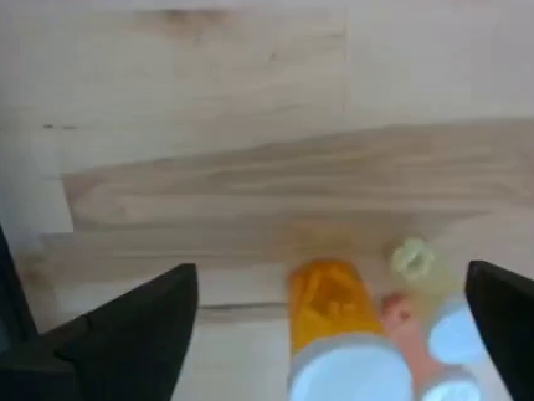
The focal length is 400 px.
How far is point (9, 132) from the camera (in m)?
0.161
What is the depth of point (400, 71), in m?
0.165
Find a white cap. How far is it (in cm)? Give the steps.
Position in the image: (350, 392)
Edge pixels: (289, 382), (411, 382)
Size in pixels = 411 − 289 = 122 px
Physical size ≈ 4.4 cm
Distance = focal length × physical size ÷ size in pixels = 400 × 4.4 ÷ 122 = 14.4 cm
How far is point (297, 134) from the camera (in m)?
0.172
